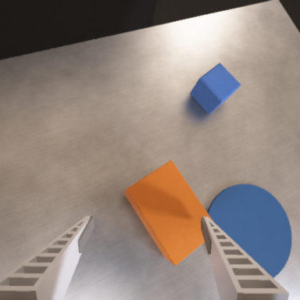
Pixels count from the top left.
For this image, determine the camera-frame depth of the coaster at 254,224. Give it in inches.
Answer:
8.5 inches
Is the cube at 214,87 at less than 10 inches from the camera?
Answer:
yes
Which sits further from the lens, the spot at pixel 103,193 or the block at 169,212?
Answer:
the spot at pixel 103,193
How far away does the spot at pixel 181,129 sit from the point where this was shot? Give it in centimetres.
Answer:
23.5 centimetres
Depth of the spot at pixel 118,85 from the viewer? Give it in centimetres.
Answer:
23.7 centimetres
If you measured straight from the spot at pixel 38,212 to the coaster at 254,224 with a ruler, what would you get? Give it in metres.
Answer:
0.198 metres
